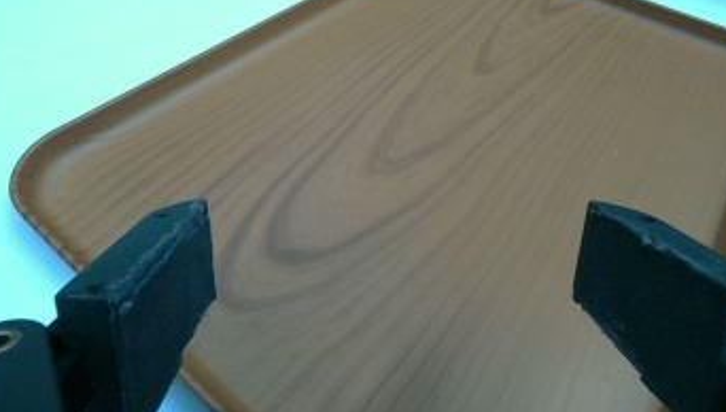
Prompt: As seen in the photo, which lies farther from the camera: the tray at (x=415, y=153) or pixel (x=686, y=262)?
Response: The tray at (x=415, y=153).

Prompt: How far is pixel (x=364, y=190) from where the picture was taken, in cm?
Response: About 21.6 cm.

Prompt: depth check: pixel (x=200, y=86) vs pixel (x=387, y=410), which is farther
Response: Pixel (x=200, y=86).

Prompt: Camera-to-pixel (x=223, y=122) range, in cm?
Response: About 23.7 cm.

Prompt: Which has the larger depth value, pixel (x=372, y=170) or pixel (x=695, y=389)?
Response: Pixel (x=372, y=170).

Prompt: The tray at (x=415, y=153) and pixel (x=364, y=190): distance, in cm?
Response: About 3.6 cm.

